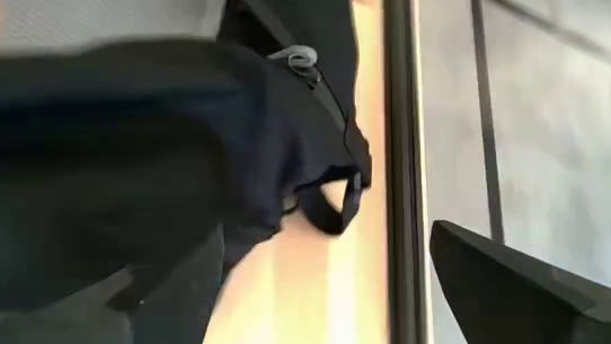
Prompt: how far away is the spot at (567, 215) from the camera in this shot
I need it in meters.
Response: 1.583 meters

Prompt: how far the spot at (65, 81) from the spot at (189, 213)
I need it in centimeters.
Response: 7.7 centimeters

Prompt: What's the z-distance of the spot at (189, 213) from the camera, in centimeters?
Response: 17.5 centimeters

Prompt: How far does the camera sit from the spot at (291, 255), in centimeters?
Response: 25.1 centimeters

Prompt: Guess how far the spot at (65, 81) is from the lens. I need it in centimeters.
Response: 14.7 centimeters

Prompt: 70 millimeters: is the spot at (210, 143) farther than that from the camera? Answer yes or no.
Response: yes

